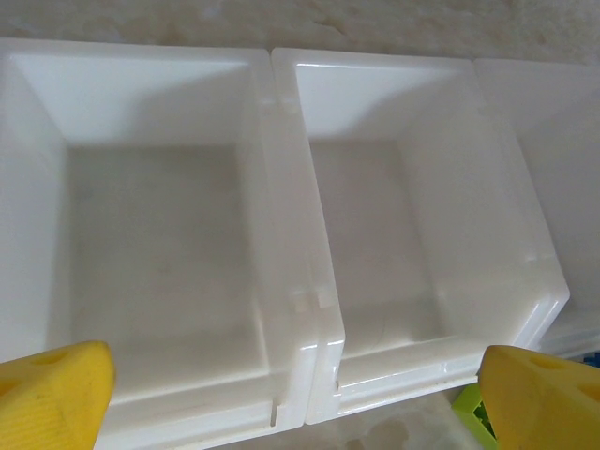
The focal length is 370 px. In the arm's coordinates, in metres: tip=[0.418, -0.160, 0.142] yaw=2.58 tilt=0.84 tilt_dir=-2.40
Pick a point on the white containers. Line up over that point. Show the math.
White containers: pixel (319, 319)
Going straight down, the gripper lands at: (233, 360)
Gap right in the picture ≈ 0.023 m
Gap up in the picture ≈ 0.016 m
Picture right, in the arm's axes = (cos(yaw), sin(yaw)) = (cos(2.58), sin(2.58)) = (-0.846, 0.533)
Picture up, in the arm's axes = (-sin(yaw), cos(yaw)) = (-0.533, -0.846)
Move = gap right · picture right + gap up · picture up = 0.023 · (-0.846, 0.533) + 0.016 · (-0.533, -0.846) = (-0.028, -0.001) m
New position = tip + move = (0.418, -0.160) + (-0.028, -0.001) = (0.390, -0.161) m
Distance to move = √((-0.028)² + (-0.001)²) = 0.028 m
Lined up to begin with (within 0.02 m)? 0.028 ≥ 0.02, so no
